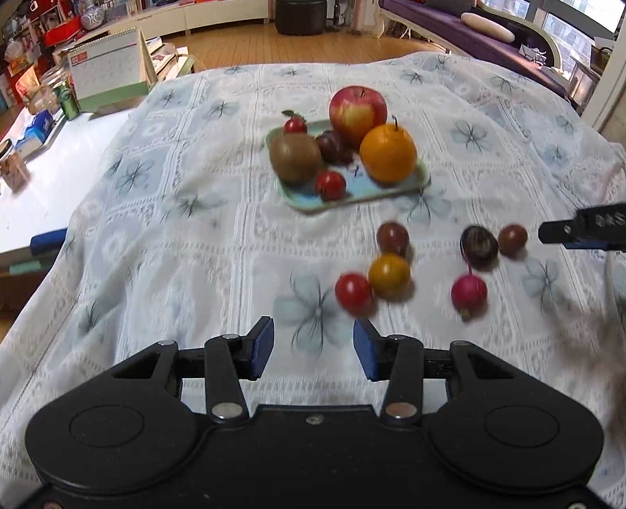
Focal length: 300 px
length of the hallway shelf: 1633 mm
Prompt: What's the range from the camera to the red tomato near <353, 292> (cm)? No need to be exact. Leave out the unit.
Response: 25

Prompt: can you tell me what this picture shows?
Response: a black gripper faces a cloth-covered table with a plate of fruit and some small tomatoes and a radish lying loose, with a room in the background.

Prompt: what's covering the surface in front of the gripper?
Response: it's covered with a pale, lacy cloth with a blue-grey flower pattern.

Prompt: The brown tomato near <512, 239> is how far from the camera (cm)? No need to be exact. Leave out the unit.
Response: 27

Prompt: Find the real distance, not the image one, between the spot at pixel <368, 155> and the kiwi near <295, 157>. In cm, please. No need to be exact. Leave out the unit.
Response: 8

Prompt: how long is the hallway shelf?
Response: 1633 mm

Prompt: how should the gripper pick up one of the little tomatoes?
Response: close the jaws slowly around its sides and squeeze only lightly so the skin doesn't split.

